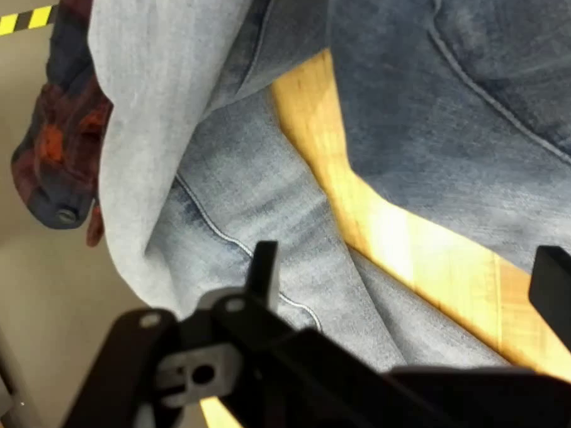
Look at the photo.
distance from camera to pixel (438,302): 30.6 centimeters
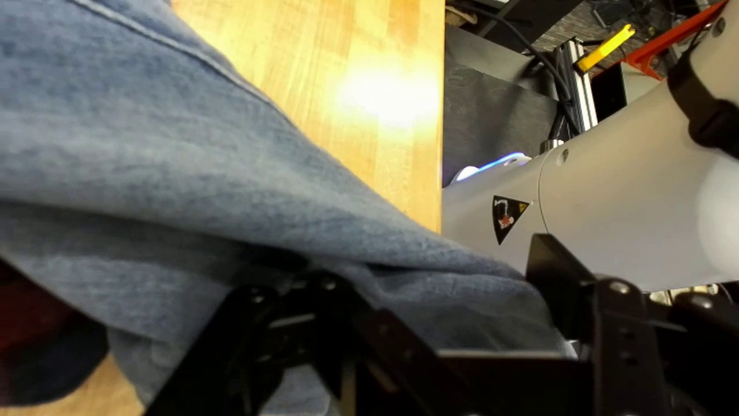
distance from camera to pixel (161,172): 8.5 centimeters
